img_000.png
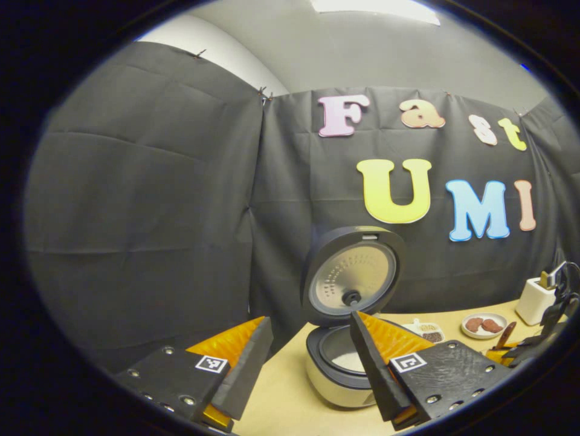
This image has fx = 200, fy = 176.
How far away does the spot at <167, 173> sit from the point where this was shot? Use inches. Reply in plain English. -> The estimated depth of the spot at <167, 173> from the camera is 23.6 in.
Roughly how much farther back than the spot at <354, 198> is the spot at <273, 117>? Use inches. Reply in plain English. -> The depth of the spot at <273, 117> exceeds that of the spot at <354, 198> by 9.2 in.
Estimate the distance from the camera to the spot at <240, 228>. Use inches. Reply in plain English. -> The distance between the lens and the spot at <240, 228> is 35.1 in.
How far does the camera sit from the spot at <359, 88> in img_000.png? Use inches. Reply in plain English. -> From the lens, the spot at <359, 88> in img_000.png is about 34.6 in away.
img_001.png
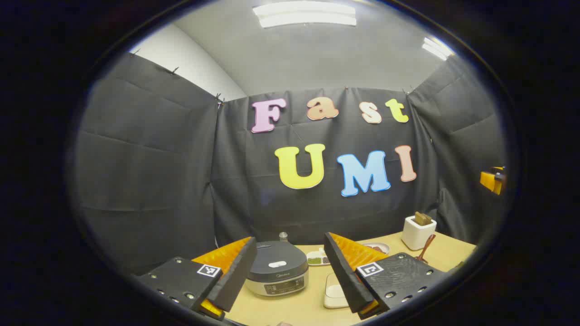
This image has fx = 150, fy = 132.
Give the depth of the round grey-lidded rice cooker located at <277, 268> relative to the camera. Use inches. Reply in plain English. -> The photo places the round grey-lidded rice cooker located at <277, 268> at a depth of 11.1 in.
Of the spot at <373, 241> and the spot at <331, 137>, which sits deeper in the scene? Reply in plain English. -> Between the spot at <373, 241> and the spot at <331, 137>, the more distant from the lens is the spot at <331, 137>.
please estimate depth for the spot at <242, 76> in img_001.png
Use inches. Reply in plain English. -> The spot at <242, 76> in img_001.png has a depth from the camera of 86.0 in.
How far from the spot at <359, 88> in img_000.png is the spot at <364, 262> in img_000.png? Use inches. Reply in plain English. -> Taking depth into account, the spot at <364, 262> in img_000.png and the spot at <359, 88> in img_000.png are 46.0 in apart.
